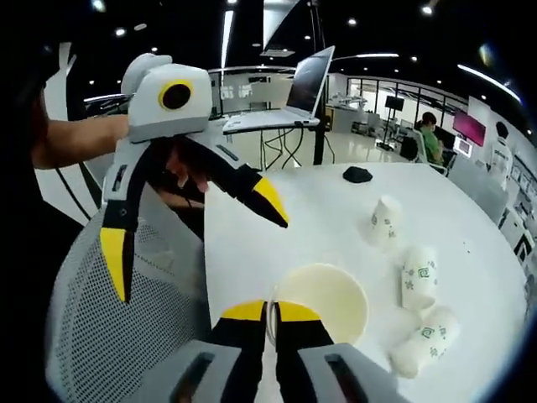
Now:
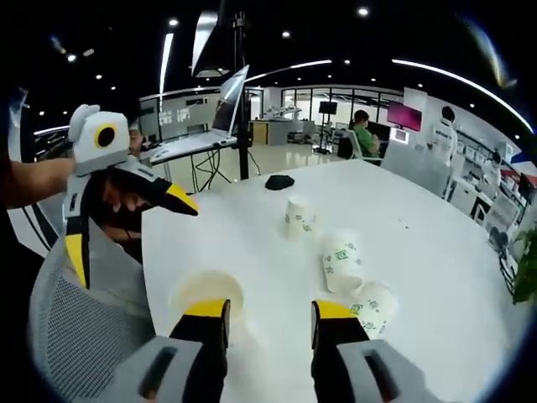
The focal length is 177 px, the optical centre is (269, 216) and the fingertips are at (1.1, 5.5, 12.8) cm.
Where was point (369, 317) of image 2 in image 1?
[437, 344]
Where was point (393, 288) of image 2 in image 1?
[458, 316]
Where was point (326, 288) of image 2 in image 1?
[400, 303]
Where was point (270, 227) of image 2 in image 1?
[350, 224]
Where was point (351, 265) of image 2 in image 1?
[430, 285]
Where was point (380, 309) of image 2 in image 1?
[446, 336]
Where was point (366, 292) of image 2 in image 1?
[437, 316]
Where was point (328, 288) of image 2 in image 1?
[402, 303]
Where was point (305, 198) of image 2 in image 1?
[397, 202]
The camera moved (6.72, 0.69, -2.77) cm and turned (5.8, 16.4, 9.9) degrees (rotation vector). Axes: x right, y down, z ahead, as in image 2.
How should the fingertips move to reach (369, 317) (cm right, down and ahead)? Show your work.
In image 1: (437, 344)
Lens distortion: too large to triangulate
Estimated depth: about 15.3 cm
Right of the camera: about 11.3 cm
Down from the camera: about 11.5 cm
From the fingertips = (right, down, depth) - fingertips = (11.3, 11.5, 15.3) - (1.1, 5.5, 12.8) = (10.2, 6.0, 2.5) cm
Between the fingers? no
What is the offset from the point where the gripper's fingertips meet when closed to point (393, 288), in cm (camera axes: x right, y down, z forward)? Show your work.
In image 1: (458, 316)
Lens distortion: too large to triangulate
Estimated depth: about 24.2 cm
Right of the camera: about 22.5 cm
Down from the camera: about 13.0 cm
From the fingertips = (right, down, depth) - fingertips = (22.5, 13.0, 24.2) - (1.1, 5.5, 12.8) = (21.4, 7.5, 11.4) cm
Between the fingers? no
